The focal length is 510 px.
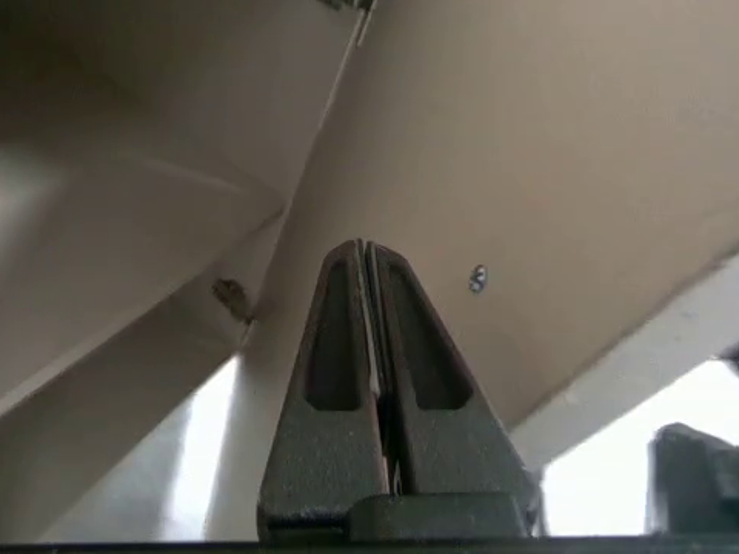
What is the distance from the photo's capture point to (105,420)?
0.542 meters

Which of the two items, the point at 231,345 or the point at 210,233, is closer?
the point at 210,233

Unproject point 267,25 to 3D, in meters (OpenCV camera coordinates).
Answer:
(-0.086, -0.210, 0.414)

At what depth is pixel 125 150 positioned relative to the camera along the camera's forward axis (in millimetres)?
455

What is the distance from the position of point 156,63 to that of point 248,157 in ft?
0.412

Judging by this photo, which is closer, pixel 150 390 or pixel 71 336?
pixel 71 336

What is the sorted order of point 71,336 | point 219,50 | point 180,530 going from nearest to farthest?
point 71,336 → point 219,50 → point 180,530

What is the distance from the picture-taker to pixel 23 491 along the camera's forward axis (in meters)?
0.468

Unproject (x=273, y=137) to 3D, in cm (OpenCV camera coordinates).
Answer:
(-9.2, -13.2, 47.2)

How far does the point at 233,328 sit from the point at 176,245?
25.2 cm

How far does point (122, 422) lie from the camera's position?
0.550 m

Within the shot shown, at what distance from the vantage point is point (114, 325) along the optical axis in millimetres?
344

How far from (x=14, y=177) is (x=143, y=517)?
432 millimetres

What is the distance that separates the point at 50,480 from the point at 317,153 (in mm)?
428

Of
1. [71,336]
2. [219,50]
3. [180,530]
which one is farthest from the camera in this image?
[180,530]

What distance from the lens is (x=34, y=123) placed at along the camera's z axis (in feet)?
1.398

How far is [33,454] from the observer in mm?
492

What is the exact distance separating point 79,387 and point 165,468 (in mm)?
162

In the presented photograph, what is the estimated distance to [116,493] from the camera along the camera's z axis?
588 millimetres

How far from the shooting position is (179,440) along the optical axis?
0.660 metres

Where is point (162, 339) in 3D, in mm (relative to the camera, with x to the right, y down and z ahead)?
(-270, 81, 634)

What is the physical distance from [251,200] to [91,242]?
160 mm
